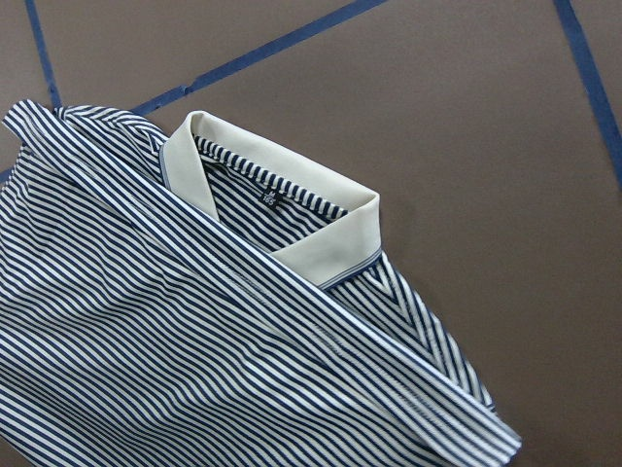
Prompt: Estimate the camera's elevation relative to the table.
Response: approximately 31.0 cm

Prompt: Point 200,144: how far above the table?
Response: approximately 2.8 cm

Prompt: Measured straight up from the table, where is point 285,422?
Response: approximately 2.6 cm

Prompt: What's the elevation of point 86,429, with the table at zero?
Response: approximately 1.7 cm

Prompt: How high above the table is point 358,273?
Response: approximately 2.4 cm

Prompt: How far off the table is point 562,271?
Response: approximately 0.0 cm

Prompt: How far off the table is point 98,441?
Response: approximately 1.5 cm

